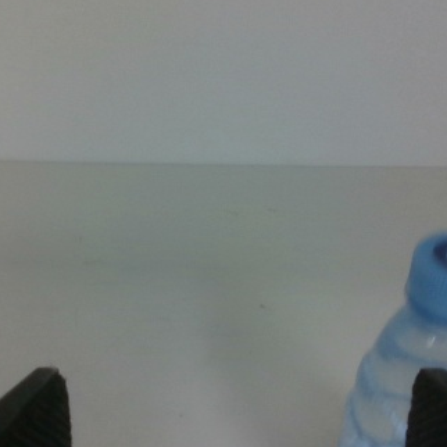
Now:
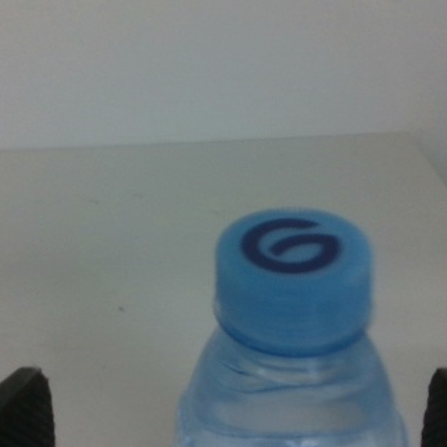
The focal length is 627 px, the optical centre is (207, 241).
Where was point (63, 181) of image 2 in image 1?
[205, 193]
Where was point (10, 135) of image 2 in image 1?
[159, 151]
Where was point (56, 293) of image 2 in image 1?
[206, 289]
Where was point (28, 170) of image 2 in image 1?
[174, 182]
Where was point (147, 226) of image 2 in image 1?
[281, 238]
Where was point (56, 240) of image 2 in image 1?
[203, 245]
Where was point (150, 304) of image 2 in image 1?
[288, 305]
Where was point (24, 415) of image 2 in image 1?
on the gripper
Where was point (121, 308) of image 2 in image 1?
[262, 306]
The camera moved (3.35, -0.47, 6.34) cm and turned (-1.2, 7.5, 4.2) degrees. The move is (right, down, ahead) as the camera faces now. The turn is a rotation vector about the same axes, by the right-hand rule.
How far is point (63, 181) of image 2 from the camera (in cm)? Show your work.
Match in image 1: (205, 193)
Lens distortion: small
With the camera's turn undone = (205, 193) rotated by (1.2, -7.5, -4.2) degrees = (118, 183)
Parallax in x = 118 - 63 = 55 px
Pixels from centre = 118 - 207 = -89 px
Depth = (focal length * move right - pixels from centre * move ahead) / parallax = (627 * 3.35 - (-89) * 6.34) / 55 = (2100.45 - (-564.26)) / 55 = 2664.71 / 55 = 48.4 cm
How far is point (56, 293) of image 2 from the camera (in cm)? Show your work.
Match in image 1: (206, 289)
Lens distortion: small
With the camera's turn undone = (206, 289) rotated by (1.2, -7.5, -4.2) degrees = (127, 279)
Parallax in x = 127 - 56 = 71 px
Pixels from centre = 127 - 207 = -80 px
Depth = (focal length * move right - pixels from centre * move ahead) / parallax = (627 * 3.35 - (-80) * 6.34) / 71 = (2100.45 - (-507.2)) / 71 = 2607.65 / 71 = 36.7 cm
